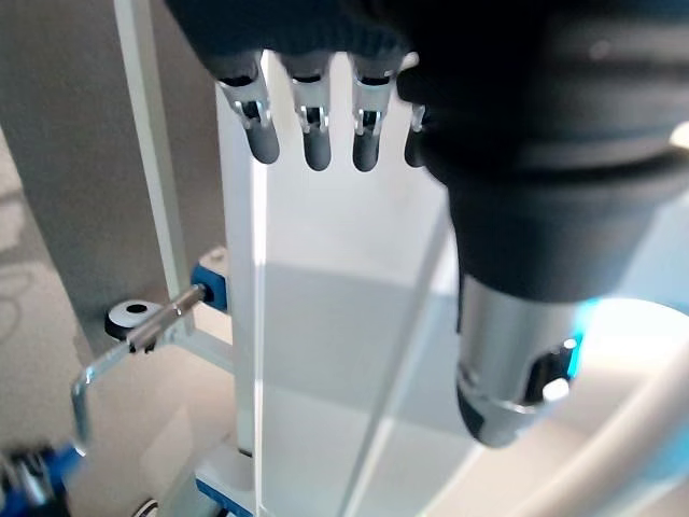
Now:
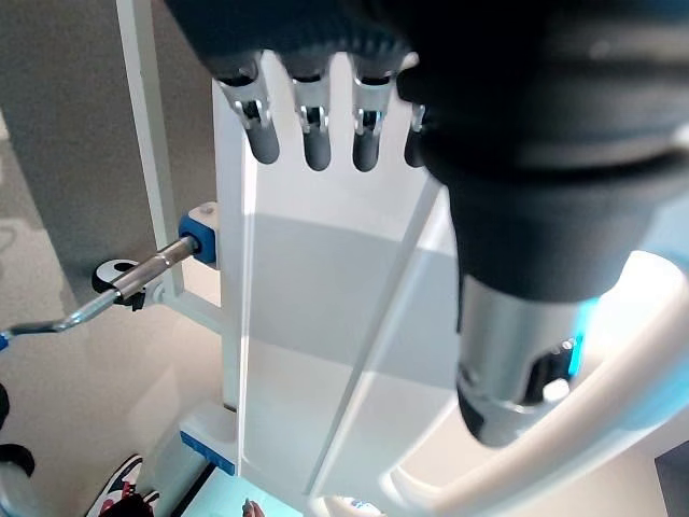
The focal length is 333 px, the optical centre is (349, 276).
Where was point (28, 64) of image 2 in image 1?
[41, 120]
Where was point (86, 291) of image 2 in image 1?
[99, 335]
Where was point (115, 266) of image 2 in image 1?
[127, 309]
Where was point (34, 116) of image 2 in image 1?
[48, 169]
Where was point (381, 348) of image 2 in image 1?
[399, 395]
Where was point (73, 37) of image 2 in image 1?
[84, 92]
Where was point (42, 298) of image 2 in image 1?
[56, 345]
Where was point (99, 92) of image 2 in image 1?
[110, 142]
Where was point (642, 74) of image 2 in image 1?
on the gripper
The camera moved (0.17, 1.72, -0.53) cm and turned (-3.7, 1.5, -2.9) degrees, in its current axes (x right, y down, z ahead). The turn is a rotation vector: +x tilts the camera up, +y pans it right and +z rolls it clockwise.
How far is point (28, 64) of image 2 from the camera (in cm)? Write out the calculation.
Same point in image 1: (41, 120)
Lens distortion: small
Corrected for the turn = (41, 120) rotated by (3.7, -1.5, 2.9) degrees = (22, 72)
Shift in y = 72 − 64 = 8 px, too small to triangulate
Estimated depth ≈ 43.5 cm
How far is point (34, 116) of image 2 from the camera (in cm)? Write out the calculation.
Same point in image 1: (48, 169)
Lens distortion: small
Corrected for the turn = (48, 169) rotated by (3.7, -1.5, 2.9) degrees = (31, 125)
Shift in y = 125 − 116 = 9 px, too small to triangulate
Estimated depth ≈ 46.5 cm
